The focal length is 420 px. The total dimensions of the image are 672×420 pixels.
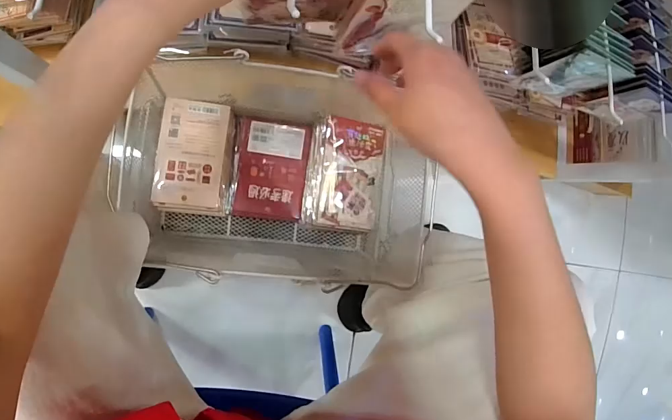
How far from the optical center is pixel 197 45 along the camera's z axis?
0.562m

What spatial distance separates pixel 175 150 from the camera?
506mm

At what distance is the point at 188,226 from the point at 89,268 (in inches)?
11.97

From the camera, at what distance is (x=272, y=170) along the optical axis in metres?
0.577

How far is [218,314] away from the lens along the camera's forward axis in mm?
681

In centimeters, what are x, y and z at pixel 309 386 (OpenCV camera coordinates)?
(-4.5, 33.3, 73.6)

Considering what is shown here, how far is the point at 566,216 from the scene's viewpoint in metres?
0.890

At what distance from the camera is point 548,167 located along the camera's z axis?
779 millimetres

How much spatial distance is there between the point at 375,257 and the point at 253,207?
0.626 feet

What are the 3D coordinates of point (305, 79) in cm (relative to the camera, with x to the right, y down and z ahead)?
(-3.6, -17.0, 51.9)

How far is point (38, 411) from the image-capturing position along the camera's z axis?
0.208m

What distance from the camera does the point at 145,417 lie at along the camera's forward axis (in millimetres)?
208

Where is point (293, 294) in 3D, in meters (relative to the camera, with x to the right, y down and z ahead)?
(-0.075, 0.151, 0.727)

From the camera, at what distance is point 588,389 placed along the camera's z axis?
0.759ft

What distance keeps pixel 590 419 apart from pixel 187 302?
621mm
